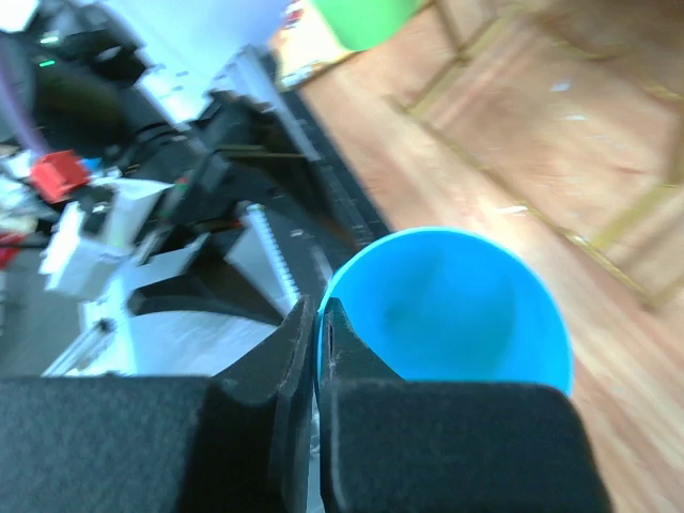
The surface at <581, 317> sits 35 cm from the camera.
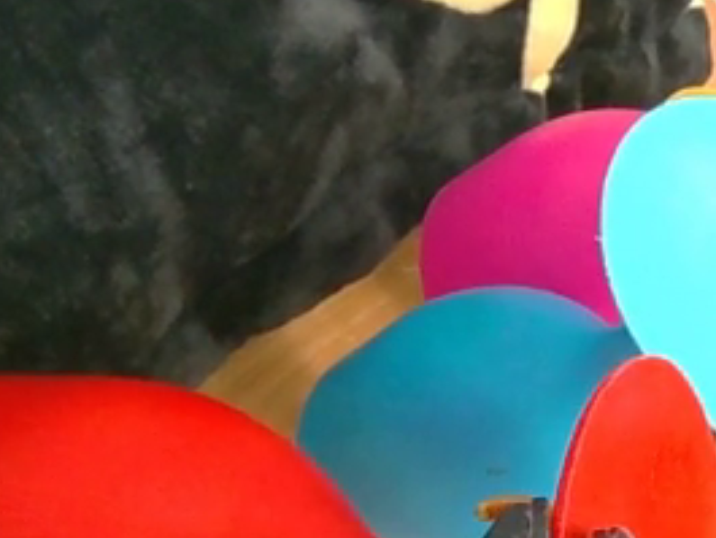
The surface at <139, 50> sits 32 cm from the camera.
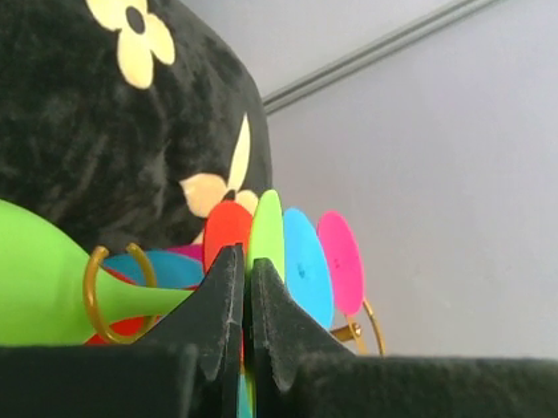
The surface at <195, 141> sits 49 cm from the camera.
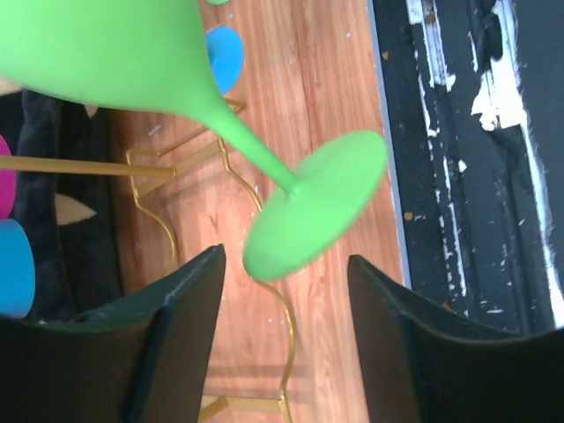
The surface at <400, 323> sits 8 cm from the camera.
